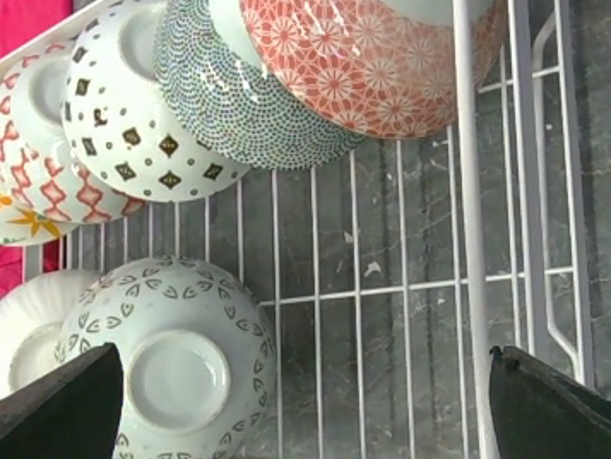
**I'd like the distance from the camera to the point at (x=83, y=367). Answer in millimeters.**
125mm

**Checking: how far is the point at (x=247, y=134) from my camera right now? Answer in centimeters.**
29.8cm

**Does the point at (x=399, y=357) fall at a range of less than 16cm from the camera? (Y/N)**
N

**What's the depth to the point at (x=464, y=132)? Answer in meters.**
0.198m

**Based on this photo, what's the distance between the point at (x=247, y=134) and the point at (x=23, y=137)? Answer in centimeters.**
15.3cm

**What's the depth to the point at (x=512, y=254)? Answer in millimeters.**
320mm

